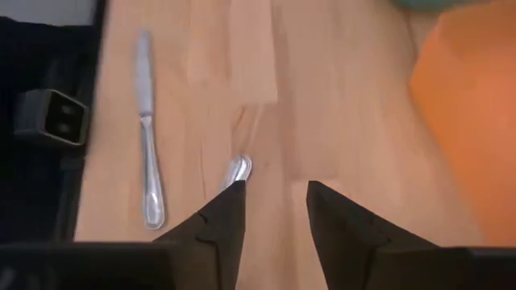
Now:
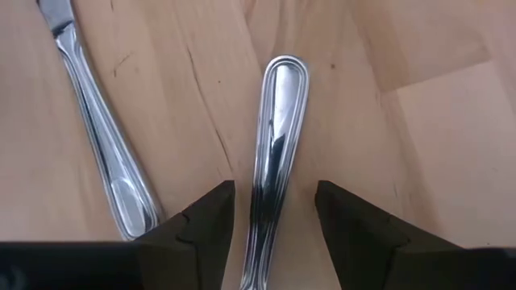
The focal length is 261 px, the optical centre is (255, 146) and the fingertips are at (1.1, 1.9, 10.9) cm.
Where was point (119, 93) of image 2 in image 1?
[163, 152]
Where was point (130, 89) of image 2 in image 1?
[168, 152]
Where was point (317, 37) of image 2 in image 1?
[262, 149]
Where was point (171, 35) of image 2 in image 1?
[195, 133]
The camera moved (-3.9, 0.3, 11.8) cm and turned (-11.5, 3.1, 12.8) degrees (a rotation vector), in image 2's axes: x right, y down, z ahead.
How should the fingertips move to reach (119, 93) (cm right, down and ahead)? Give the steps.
Same point in image 1: (163, 152)
Lens distortion: small
Corrected for the turn = (163, 152) rotated by (11.5, -3.1, -12.8) degrees = (144, 122)
Shift in y = 122 - 93 = 29 px
Pixels from centre = 122 - 146 = -24 px
Depth = (focal length * move down - pixels from centre * move ahead) / shift = (261 * 0.3 - (-24) * 11.8) / 29 = (78.3 - (-283.2)) / 29 = 361.5 / 29 = 12.5 cm
Right of the camera = (x - centre x) * depth / focal length = (119 - 255) * 12.5 / 261 = -6.5 cm
Down from the camera = (y - centre y) * depth / focal length = (93 - 146) * 12.5 / 261 = -2.5 cm
From the fingertips = (right, down, depth) - fingertips = (-6.5, -2.5, 12.5) - (1.1, 1.9, 10.9) = (-7.6, -4.4, 1.6) cm
Would the fingertips close on that exact spot? no
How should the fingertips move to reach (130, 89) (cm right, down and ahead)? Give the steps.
Same point in image 1: (168, 152)
Lens distortion: small
Corrected for the turn = (168, 152) rotated by (11.5, -3.1, -12.8) degrees = (149, 121)
Shift in y = 121 - 89 = 32 px
Pixels from centre = 121 - 146 = -25 px
Depth = (focal length * move down - pixels from centre * move ahead) / shift = (261 * 0.3 - (-25) * 11.8) / 32 = (78.3 - (-295)) / 32 = 373.3 / 32 = 11.7 cm
Right of the camera = (x - centre x) * depth / focal length = (130 - 255) * 11.7 / 261 = -5.6 cm
Down from the camera = (y - centre y) * depth / focal length = (89 - 146) * 11.7 / 261 = -2.6 cm
From the fingertips = (right, down, depth) - fingertips = (-5.6, -2.6, 11.7) - (1.1, 1.9, 10.9) = (-6.7, -4.5, 0.8) cm
Would the fingertips close on that exact spot? no
